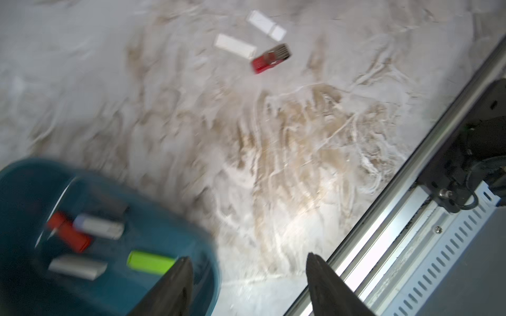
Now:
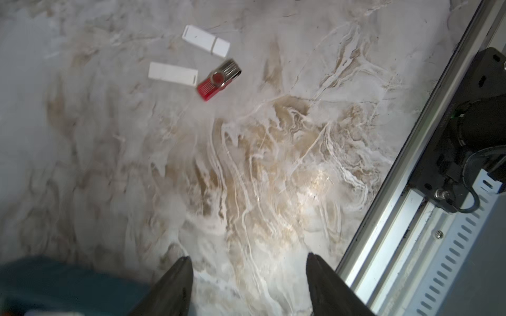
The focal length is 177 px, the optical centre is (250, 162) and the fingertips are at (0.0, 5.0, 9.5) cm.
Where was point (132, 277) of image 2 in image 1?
[168, 207]
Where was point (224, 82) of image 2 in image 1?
[275, 61]
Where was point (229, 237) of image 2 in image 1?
[255, 192]
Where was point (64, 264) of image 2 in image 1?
[114, 183]
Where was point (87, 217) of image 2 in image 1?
[141, 149]
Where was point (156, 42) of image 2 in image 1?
[225, 18]
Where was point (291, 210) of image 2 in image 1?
[312, 180]
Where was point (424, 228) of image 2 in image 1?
[425, 222]
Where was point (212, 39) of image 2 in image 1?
[272, 25]
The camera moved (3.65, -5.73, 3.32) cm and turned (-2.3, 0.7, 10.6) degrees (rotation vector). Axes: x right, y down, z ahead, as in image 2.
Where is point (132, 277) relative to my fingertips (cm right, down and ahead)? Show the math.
In image 1: (168, 207)
Lens distortion: small, but non-square pixels can throw off triangulation
Estimated depth: about 20.3 cm
Right of the camera: about -13.5 cm
Down from the camera: about 12.4 cm
Offset = (right, down, depth) - fingertips = (-13.5, 12.4, 20.3) - (0.0, 5.0, 9.5) = (-13.5, 7.4, 10.8) cm
Between the fingers? no
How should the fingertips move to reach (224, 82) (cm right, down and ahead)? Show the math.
In image 1: (275, 61)
Lens distortion: small, but non-square pixels can throw off triangulation
Estimated depth: about 21.0 cm
Right of the camera: about -3.1 cm
Down from the camera: about -8.9 cm
Offset = (right, down, depth) - fingertips = (-3.1, -8.9, 21.0) - (0.0, 5.0, 9.5) = (-3.1, -13.9, 11.5) cm
Between the fingers? no
